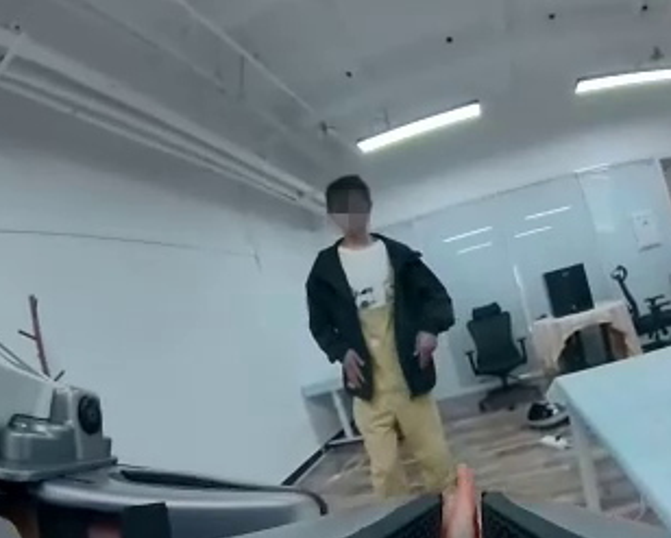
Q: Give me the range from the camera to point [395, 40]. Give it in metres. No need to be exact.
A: roughly 2.9 metres
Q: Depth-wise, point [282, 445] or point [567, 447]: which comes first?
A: point [567, 447]
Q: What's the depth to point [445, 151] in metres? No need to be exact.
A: roughly 3.9 metres
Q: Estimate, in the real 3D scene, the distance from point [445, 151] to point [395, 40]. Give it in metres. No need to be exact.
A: roughly 1.5 metres
